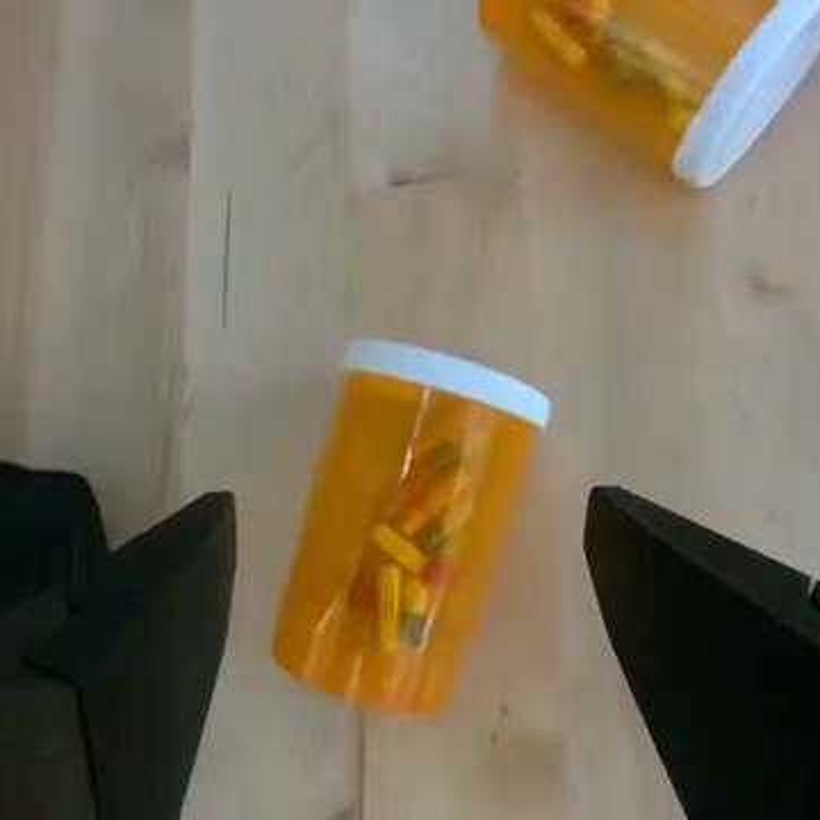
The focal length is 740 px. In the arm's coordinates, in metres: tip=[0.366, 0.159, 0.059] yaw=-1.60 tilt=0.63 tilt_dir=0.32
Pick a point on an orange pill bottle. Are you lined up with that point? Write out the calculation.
Orange pill bottle: at (399, 536)
Spot straight below the gripper: (463, 545)
Error right in the image ≈ -0.013 m
Error up in the image ≈ 0.002 m
Image right, in the arm's axes = (cos(yaw), sin(yaw)) = (cos(-1.60), sin(-1.60)) = (-0.029, -1.000)
Image up, in the arm's axes = (-sin(yaw), cos(yaw)) = (1.000, -0.029)
Move = error right × image right + error up × image up = -0.013 × (-0.029, -1.000) + 0.002 × (1.000, -0.029) = (0.002, 0.013) m
Goal = tip + move = (0.366, 0.159) + (0.002, 0.013) = (0.368, 0.172) m
Distance to move = √(0.002² + 0.013²) = 0.013 m
Lined up (within 0.02 m)? 0.013 < 0.02, so yes
